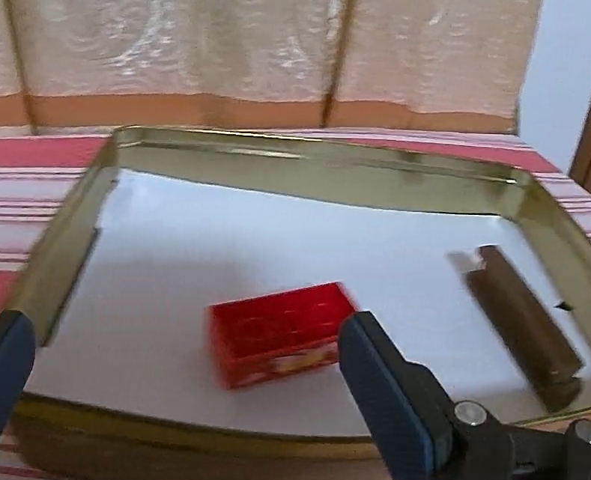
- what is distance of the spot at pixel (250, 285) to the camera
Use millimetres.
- 237 millimetres
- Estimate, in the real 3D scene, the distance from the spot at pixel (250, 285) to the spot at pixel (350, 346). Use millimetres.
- 131 millimetres
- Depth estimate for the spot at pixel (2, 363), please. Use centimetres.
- 8.0 centimetres
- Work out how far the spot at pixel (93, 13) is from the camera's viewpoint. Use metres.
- 0.304 metres
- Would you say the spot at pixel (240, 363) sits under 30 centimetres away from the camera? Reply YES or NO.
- YES
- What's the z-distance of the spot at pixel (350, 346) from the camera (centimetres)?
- 11.1 centimetres
